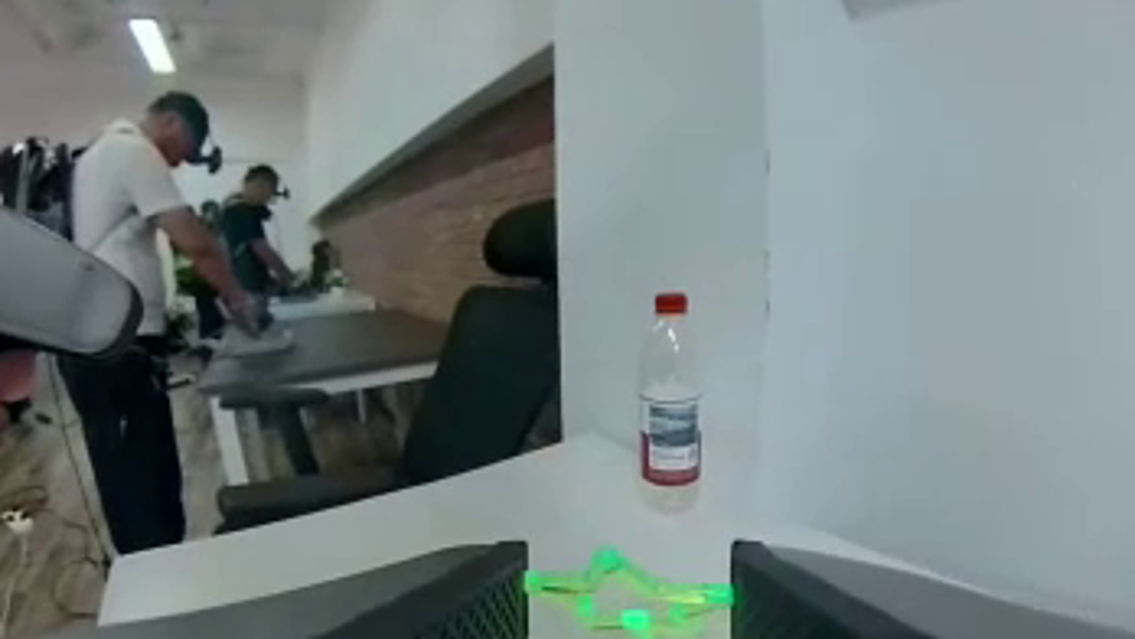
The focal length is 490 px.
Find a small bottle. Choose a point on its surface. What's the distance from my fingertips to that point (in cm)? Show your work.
Where the fingertips would meet: pixel (591, 526), depth ≈ 10.7 cm
Small bottle: pixel (670, 399), depth ≈ 45.2 cm
Forward = object depth - fingertip depth = 45.2 - 10.7 = 34.5 cm
Right of the fingertips ≈ 5.2 cm
Down from the fingertips ≈ 4.5 cm
Distance = √(forward² + right² + down²) = √(34.5² + 5.2² + 4.5²) = 35.2 cm
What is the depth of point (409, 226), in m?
2.10
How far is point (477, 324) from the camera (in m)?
1.13
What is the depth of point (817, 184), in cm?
49.8
